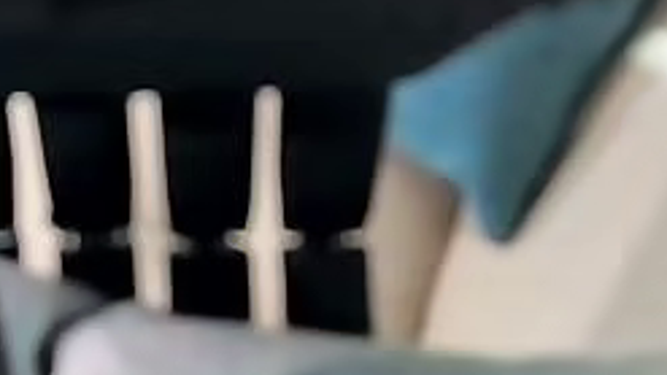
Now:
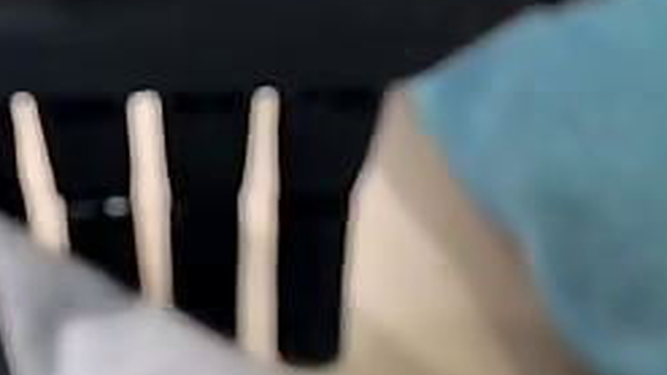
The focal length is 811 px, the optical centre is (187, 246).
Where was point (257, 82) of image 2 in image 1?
on the gripper
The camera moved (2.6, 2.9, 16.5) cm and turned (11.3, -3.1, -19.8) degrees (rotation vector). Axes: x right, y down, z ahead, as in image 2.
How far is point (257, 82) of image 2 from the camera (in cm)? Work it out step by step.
Match in image 1: it moves with the camera, so can't triangulate
Estimated depth ≈ 7.3 cm
